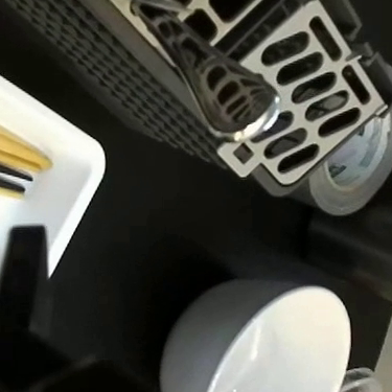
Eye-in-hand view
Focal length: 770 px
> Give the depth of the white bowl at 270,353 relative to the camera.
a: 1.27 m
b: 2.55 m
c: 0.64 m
c
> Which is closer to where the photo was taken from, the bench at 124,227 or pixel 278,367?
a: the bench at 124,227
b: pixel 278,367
a
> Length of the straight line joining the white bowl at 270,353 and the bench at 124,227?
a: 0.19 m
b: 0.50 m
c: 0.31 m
a
